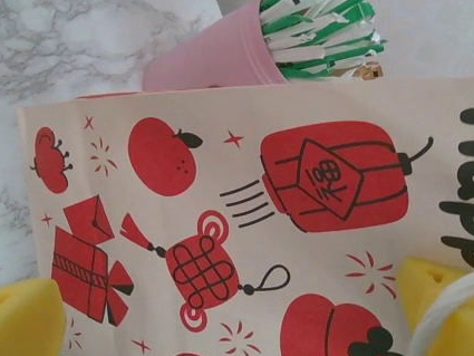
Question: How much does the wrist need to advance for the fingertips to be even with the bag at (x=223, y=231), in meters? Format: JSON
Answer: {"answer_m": 0.082}

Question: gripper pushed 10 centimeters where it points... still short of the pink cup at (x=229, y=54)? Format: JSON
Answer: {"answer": true}

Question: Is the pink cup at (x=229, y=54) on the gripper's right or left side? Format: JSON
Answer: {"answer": "left"}

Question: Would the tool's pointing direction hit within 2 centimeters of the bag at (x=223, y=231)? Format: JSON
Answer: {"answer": false}

